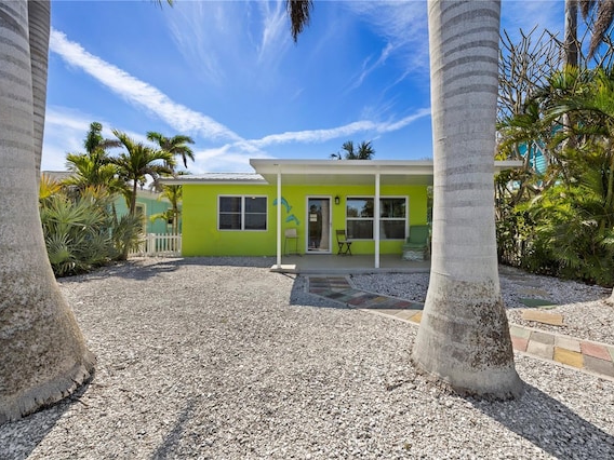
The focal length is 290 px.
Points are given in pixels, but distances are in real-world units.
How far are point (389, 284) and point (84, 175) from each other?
9.86 meters

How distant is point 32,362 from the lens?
2014 mm

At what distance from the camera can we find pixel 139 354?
2898mm

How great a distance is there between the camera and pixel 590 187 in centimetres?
570

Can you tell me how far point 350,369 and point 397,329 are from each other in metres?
1.21

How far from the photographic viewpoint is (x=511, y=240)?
795cm

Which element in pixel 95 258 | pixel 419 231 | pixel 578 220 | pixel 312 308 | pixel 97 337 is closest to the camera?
pixel 97 337

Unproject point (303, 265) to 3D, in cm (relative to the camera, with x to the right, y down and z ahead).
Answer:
(-10, 98, 807)

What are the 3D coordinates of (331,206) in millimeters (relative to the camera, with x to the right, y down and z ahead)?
(882, -832, 10387)

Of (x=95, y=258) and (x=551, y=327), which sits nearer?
(x=551, y=327)

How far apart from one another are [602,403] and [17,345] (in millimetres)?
4256

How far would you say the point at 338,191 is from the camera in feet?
34.0

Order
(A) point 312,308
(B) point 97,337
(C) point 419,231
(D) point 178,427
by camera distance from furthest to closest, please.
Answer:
(C) point 419,231, (A) point 312,308, (B) point 97,337, (D) point 178,427

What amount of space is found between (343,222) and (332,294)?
539 cm

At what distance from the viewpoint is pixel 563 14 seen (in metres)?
10.1

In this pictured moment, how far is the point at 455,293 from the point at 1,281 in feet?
10.6

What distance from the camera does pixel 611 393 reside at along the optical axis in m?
2.33

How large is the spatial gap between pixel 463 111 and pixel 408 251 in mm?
7252

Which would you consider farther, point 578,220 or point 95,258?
point 95,258

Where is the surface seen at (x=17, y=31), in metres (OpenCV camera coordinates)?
(-2.10, -1.44, 2.11)

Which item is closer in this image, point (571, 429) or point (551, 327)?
point (571, 429)

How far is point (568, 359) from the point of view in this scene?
2.90m

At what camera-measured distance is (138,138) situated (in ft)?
31.5
